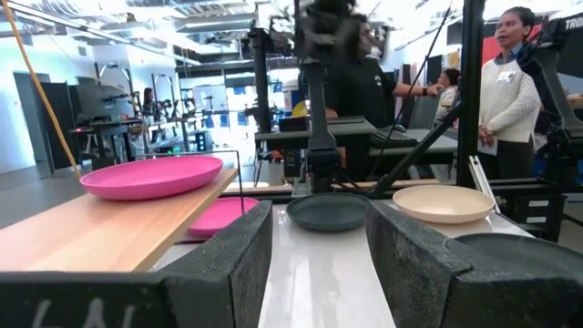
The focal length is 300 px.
1. Which is nearer to us in this shot, the spot at <391, 216> or the spot at <114, 222>?
The spot at <391, 216>
2. Which is nearer to us in this shot, the spot at <281, 150> or the spot at <235, 257>?
The spot at <235, 257>
3. Which is nearer to us in this shot, the spot at <66, 209> or the spot at <180, 120>?
The spot at <66, 209>
